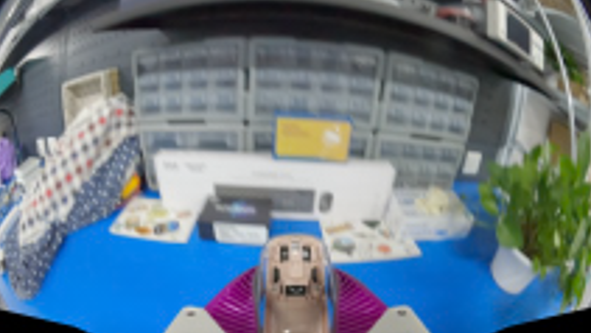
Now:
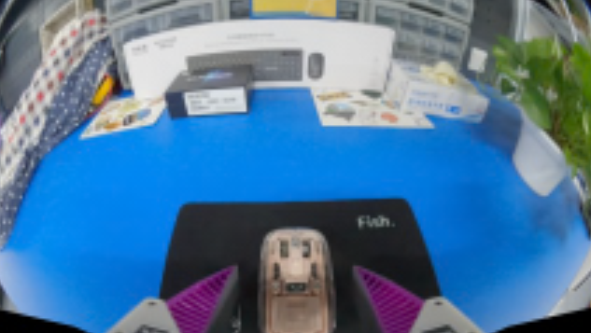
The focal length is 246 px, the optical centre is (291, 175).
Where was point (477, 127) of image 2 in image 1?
[461, 243]
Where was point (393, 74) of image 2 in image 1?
[391, 206]
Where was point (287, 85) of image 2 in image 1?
[300, 217]
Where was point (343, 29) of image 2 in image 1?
[350, 172]
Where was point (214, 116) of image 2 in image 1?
[239, 245]
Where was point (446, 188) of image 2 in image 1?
[423, 311]
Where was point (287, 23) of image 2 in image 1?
[304, 166]
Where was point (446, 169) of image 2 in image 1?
[426, 294]
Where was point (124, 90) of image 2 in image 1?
[150, 191]
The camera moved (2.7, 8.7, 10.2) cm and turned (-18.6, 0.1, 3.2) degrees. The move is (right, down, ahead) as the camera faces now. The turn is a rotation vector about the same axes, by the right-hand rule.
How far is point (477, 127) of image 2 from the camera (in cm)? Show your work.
In image 1: (461, 243)
Lens distortion: too large to triangulate
Estimated depth: about 40.8 cm
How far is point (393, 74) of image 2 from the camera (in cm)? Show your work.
In image 1: (391, 206)
Lens distortion: too large to triangulate
Estimated depth: about 42.7 cm
